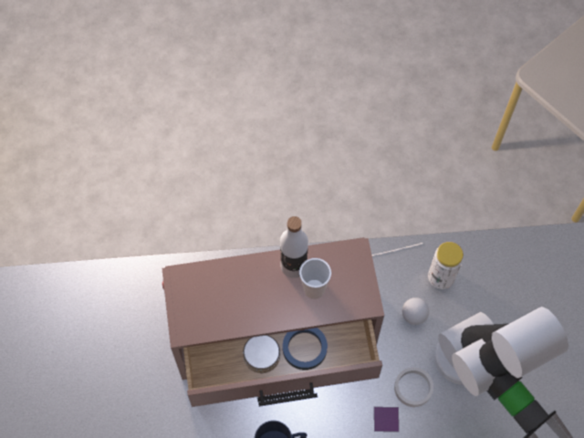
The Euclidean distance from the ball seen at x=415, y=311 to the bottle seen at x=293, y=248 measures 45 cm.
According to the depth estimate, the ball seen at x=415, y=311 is 238 cm from the camera.
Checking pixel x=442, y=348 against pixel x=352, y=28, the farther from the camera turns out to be pixel x=352, y=28.
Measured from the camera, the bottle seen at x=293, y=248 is 207 cm away.
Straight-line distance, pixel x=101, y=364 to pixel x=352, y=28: 187 cm.
